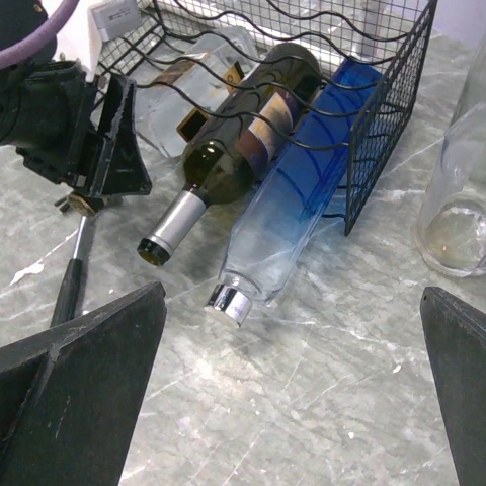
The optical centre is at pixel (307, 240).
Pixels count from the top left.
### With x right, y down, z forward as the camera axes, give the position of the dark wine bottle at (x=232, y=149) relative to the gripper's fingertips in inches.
(-2.6, -4.1, 10.4)

